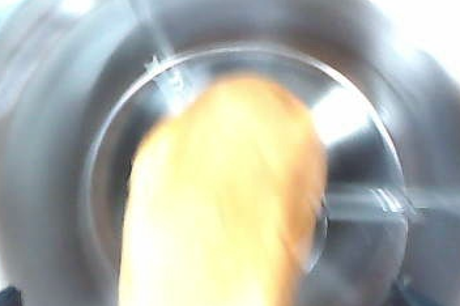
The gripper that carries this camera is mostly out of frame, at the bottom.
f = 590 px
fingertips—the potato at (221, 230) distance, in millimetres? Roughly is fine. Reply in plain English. That's about 32 mm.
